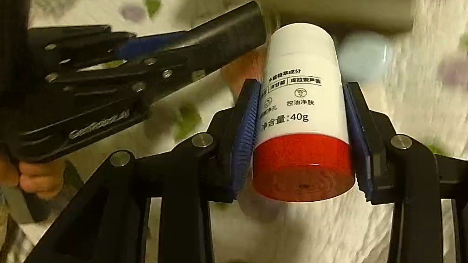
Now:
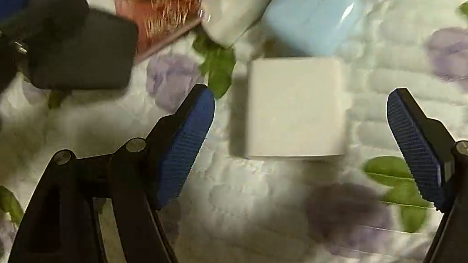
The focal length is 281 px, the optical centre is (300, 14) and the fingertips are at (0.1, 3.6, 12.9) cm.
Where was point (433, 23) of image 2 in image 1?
[443, 51]
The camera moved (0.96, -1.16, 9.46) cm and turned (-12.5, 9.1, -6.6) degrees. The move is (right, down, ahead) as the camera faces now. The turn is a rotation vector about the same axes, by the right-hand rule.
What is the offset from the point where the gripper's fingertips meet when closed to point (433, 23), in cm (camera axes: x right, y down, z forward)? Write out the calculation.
In image 1: (443, 51)
Lens distortion: too large to triangulate
Depth by eye ≈ 15.4 cm
Right of the camera ≈ 7.9 cm
Down from the camera ≈ 0.5 cm
From the fingertips = (right, down, depth) - fingertips = (7.9, 0.5, 15.4) - (0.1, 3.6, 12.9) = (7.8, -3.1, 2.5) cm
Would the fingertips close on that exact spot? no
